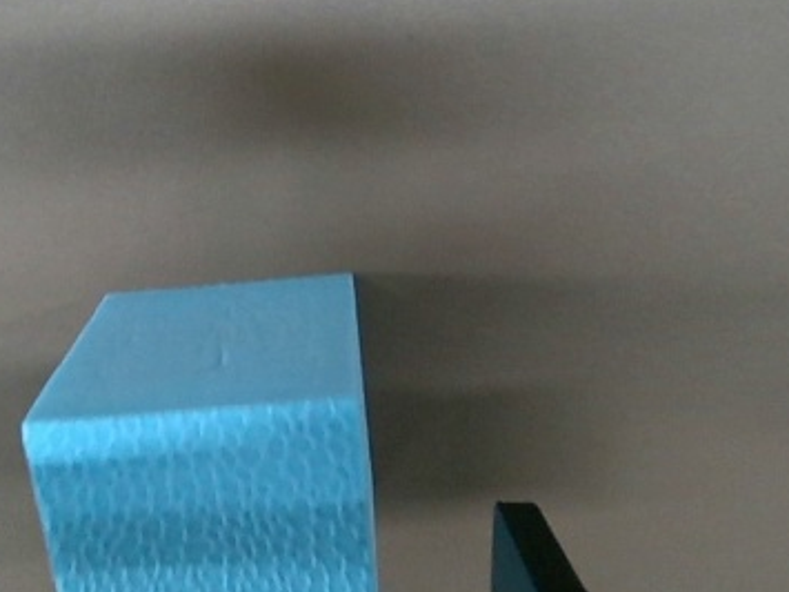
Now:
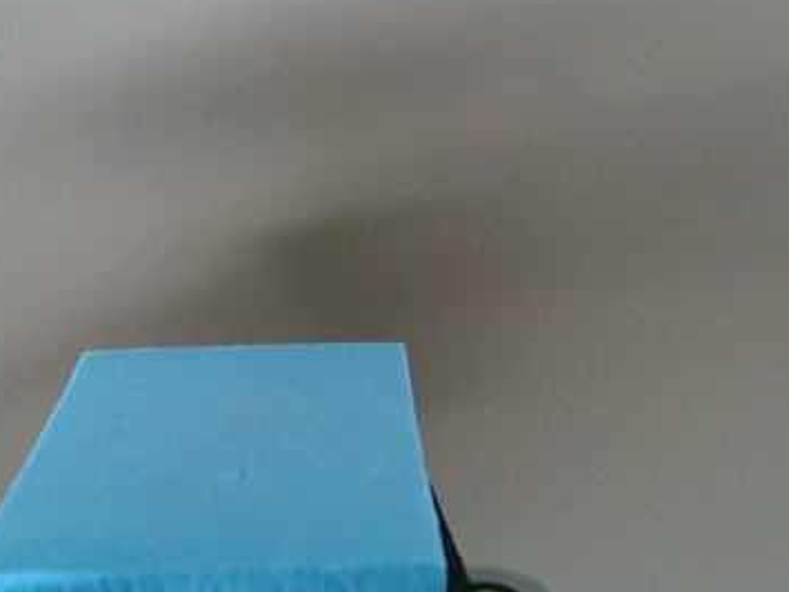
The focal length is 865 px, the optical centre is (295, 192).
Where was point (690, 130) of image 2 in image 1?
out of view
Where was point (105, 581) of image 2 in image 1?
moved
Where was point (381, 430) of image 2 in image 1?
moved
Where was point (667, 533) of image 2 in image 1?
out of view
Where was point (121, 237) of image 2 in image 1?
out of view
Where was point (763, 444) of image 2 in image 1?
out of view
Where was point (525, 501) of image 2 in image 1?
out of view
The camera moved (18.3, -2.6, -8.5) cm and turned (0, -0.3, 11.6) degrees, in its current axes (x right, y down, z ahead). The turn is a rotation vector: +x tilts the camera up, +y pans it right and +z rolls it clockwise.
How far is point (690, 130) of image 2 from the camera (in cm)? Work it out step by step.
In image 1: out of view, so can't triangulate
Depth: about 27.6 cm
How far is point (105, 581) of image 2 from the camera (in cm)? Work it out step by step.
In image 1: it moved, so can't triangulate
Depth: about 10.3 cm
